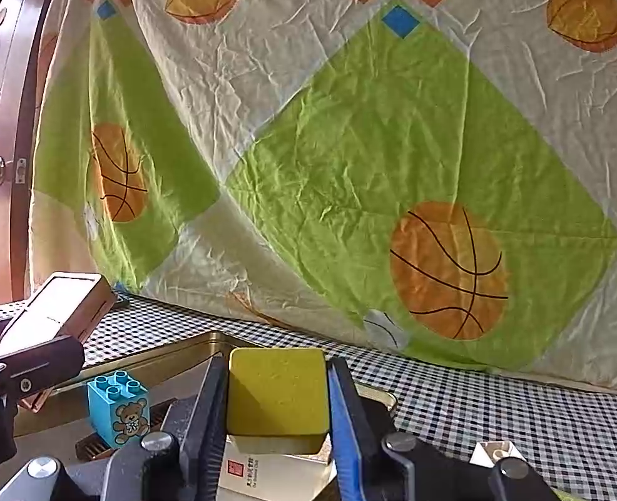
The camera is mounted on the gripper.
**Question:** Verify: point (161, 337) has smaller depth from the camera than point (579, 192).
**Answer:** no

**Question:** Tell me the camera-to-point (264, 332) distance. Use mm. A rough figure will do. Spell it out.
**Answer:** five hundred twenty-four millimetres

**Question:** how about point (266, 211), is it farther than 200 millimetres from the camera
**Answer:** yes

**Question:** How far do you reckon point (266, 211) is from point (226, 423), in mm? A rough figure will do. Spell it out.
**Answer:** four hundred twenty-one millimetres

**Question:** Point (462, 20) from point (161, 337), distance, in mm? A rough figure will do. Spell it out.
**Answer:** five hundred sixty-three millimetres

